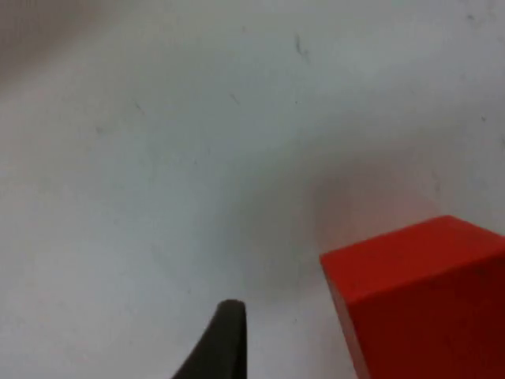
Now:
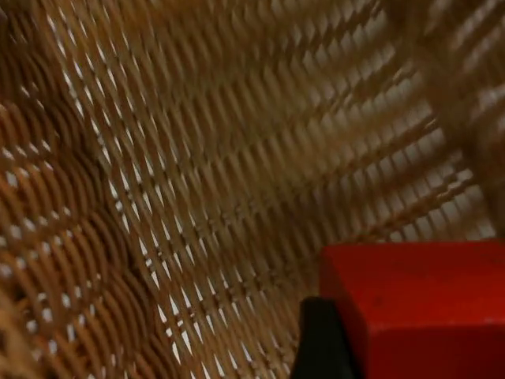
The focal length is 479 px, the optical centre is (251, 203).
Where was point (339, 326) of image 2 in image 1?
on the gripper
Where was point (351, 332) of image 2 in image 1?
on the gripper
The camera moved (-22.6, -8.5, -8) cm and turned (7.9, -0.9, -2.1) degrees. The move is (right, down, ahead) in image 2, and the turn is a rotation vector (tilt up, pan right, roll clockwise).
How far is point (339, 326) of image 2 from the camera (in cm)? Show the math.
Same point in image 1: it moves with the camera, so can't triangulate
Estimated depth ≈ 9.9 cm
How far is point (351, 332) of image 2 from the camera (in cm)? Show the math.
Same point in image 1: it moves with the camera, so can't triangulate
Estimated depth ≈ 10.1 cm
